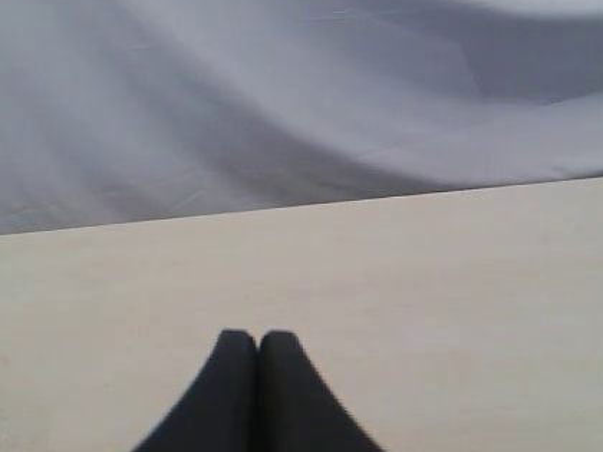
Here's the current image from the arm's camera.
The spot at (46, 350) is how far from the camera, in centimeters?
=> 54.1 cm.
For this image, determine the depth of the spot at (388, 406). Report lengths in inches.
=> 17.8 in.
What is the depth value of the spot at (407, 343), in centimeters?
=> 51.3 cm.
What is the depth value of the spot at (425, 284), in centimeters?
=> 58.2 cm.
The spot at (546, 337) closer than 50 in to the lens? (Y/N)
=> Y.
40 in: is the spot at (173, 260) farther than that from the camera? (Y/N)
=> N.
